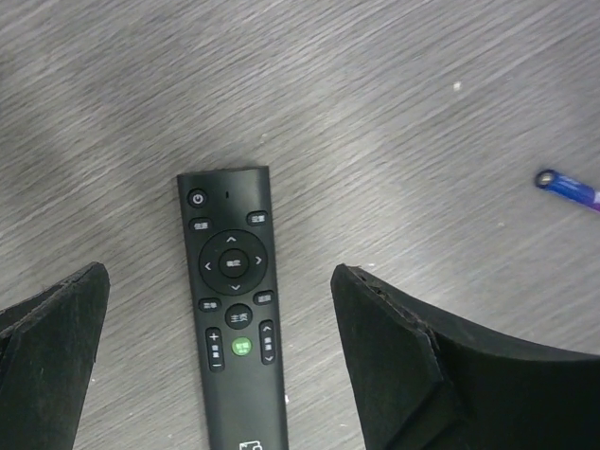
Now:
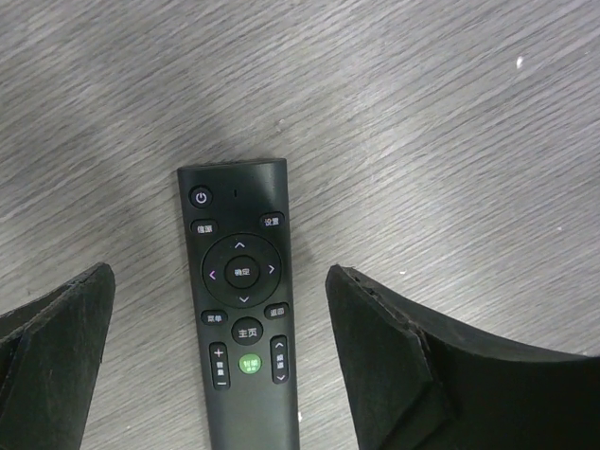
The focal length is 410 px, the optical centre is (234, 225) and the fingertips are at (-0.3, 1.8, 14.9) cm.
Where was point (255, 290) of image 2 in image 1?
[245, 279]
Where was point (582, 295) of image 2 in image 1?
[524, 281]
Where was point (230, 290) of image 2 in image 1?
[223, 279]
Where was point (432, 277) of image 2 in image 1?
[397, 268]
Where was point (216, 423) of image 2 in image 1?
[212, 404]
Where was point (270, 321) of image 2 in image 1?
[258, 307]
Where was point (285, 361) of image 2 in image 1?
[272, 343]
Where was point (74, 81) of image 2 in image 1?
[88, 102]
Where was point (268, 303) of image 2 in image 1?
[256, 291]
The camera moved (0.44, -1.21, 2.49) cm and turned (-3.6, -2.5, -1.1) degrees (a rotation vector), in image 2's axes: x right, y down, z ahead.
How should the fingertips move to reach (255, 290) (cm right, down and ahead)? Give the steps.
Same point in image 1: (245, 279)
Lens distortion: small
Without the rotation = (245, 279) rotated by (3.6, 2.5, 1.1) degrees = (262, 253)
Shift in y = 253 - 290 = -37 px
Pixels from centre = 253 - 225 = 28 px
Depth = (focal length × move down - pixels from centre × move ahead) / shift = (410 × (-1.21) - 28 × 2.49) / (-37) = (-496.1 - 69.72) / (-37) = -565.82 / (-37) = 15.3 cm
Right of the camera = (x - centre x) × depth / focal length = (255 - 234) × 15.3 / 410 = 0.8 cm
Down from the camera = (y - centre y) × depth / focal length = (290 - 225) × 15.3 / 410 = 2.4 cm
Offset = (right, down, depth) - fingertips = (0.8, 2.4, 15.3) - (-0.3, 1.8, 14.9) = (1.1, 0.6, 0.4) cm
Would closing now pinch that exact spot? yes
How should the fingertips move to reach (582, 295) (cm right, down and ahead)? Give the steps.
Same point in image 1: (524, 281)
Lens distortion: small
Without the rotation = (524, 281) rotated by (3.6, 2.5, 1.1) degrees = (549, 262)
Shift in x = 549 - 582 = -33 px
Pixels from centre = 549 - 234 = 315 px
Depth = (focal length × move right - pixels from centre × move ahead) / shift = (410 × 0.44 - 315 × 2.49) / (-33) = (180.4 - 784.35) / (-33) = -603.95 / (-33) = 18.3 cm
Right of the camera ≈ 15.7 cm
Down from the camera ≈ 3.1 cm
Offset = (right, down, depth) - fingertips = (15.7, 3.1, 18.3) - (-0.3, 1.8, 14.9) = (16.0, 1.3, 3.4) cm
Would closing now pinch that exact spot? no
